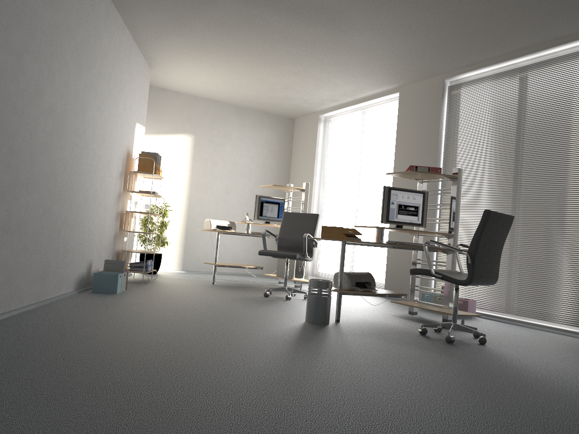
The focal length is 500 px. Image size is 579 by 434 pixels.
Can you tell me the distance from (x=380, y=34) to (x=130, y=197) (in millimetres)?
3793

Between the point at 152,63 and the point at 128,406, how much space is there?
598 centimetres

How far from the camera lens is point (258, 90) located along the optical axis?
7.87 meters

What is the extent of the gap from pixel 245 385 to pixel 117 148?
170 inches

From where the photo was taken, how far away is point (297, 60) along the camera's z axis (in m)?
6.42

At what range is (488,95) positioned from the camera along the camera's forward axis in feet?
19.5

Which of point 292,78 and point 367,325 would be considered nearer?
point 367,325

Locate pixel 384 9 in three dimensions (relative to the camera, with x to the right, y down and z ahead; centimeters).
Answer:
(92, -201, 486)

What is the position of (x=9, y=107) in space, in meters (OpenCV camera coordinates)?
(-1.81, -0.71, 3.25)

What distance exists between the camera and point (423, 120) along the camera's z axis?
6.70 metres

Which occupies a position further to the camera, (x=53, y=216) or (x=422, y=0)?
(x=422, y=0)

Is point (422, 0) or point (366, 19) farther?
point (366, 19)

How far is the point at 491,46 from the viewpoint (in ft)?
18.0

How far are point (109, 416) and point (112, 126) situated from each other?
4390mm

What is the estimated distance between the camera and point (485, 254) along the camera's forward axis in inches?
155

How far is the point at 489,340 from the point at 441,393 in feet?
6.30

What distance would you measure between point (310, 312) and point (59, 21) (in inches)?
121

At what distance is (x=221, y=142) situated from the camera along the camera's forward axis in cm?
875

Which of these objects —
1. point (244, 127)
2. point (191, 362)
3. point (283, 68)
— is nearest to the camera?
point (191, 362)

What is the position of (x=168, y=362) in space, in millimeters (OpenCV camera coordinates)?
(-629, 759, 2613)

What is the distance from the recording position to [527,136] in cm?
546

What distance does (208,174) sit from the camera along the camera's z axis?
8640 mm

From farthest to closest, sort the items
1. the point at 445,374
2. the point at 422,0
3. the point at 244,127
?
the point at 244,127, the point at 422,0, the point at 445,374
